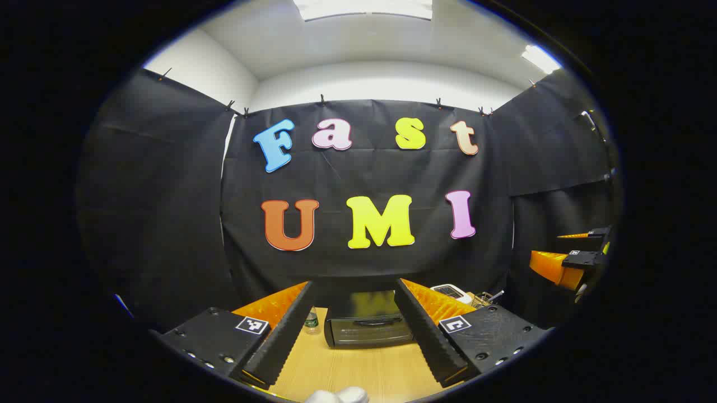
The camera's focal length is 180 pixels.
Query: depth of the surface at (252, 121) relative to the surface at (218, 123), how much more
[A] 9.3 centimetres [B] 43.7 centimetres [C] 20.2 centimetres [D] 94.4 centimetres
Result: [C]
Query: Tell me the distance from the viewpoint to the oven located at (369, 324).
[A] 37.5 centimetres [B] 19.5 centimetres
Result: [A]
Query: How far away does the surface at (293, 153) sit from the point where this was shot?
[A] 89.8 centimetres [B] 17.0 centimetres [C] 51.5 centimetres [D] 29.6 centimetres
Result: [A]
Query: Tell me if the surface at (326, 109) is nearer to the camera than 200 centimetres.
[A] No [B] Yes
Result: [B]
Query: Camera distance of the surface at (399, 322)?
[A] 19.5 centimetres [B] 37.6 centimetres
Result: [B]
